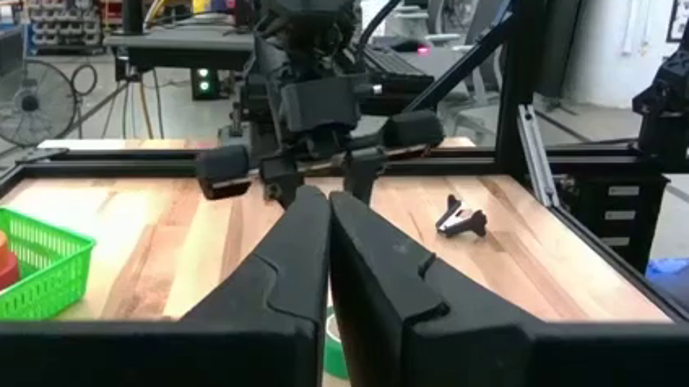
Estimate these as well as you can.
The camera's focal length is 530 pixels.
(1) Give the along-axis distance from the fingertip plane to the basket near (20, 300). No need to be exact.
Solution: Around 10 inches to go.
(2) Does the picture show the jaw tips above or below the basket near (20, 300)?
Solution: In the picture, the jaw tips are above the basket near (20, 300).
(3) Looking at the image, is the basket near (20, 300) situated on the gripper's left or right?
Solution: That's left.
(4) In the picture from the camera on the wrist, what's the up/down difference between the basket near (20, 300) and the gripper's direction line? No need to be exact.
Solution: The basket near (20, 300) is 9 inches down.
